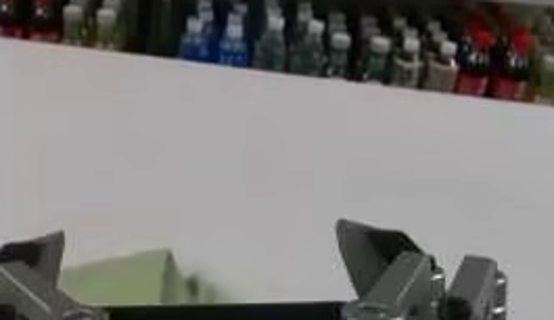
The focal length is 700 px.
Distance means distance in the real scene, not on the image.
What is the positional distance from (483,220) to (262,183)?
0.156 metres

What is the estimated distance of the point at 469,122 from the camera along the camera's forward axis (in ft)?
2.112

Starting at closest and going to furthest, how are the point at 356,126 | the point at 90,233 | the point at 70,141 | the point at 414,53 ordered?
the point at 90,233, the point at 70,141, the point at 356,126, the point at 414,53

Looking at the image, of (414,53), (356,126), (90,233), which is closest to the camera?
(90,233)

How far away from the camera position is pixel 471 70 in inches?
57.21

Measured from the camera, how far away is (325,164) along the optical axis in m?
0.543

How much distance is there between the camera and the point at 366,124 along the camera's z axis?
0.609 metres

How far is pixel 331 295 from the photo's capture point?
0.417 m

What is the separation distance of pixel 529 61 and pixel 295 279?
118.5cm

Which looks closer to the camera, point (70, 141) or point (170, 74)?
point (70, 141)

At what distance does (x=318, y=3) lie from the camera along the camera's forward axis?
5.185 ft

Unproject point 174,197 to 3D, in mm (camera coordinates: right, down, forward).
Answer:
(-71, 25, 473)

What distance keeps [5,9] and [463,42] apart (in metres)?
0.950

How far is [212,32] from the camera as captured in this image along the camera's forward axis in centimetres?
145.1

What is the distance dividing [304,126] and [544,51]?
1053mm

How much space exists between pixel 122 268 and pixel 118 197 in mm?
81

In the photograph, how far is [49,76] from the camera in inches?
23.51

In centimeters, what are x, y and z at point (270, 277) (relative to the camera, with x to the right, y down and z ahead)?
(-0.5, 6.8, 42.1)

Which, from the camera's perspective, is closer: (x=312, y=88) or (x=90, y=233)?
(x=90, y=233)

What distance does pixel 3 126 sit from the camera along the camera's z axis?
51.3 centimetres

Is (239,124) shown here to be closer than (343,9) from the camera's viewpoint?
Yes

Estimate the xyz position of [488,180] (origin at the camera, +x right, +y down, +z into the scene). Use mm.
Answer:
(160, 14, 561)

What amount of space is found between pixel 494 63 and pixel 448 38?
0.351 feet
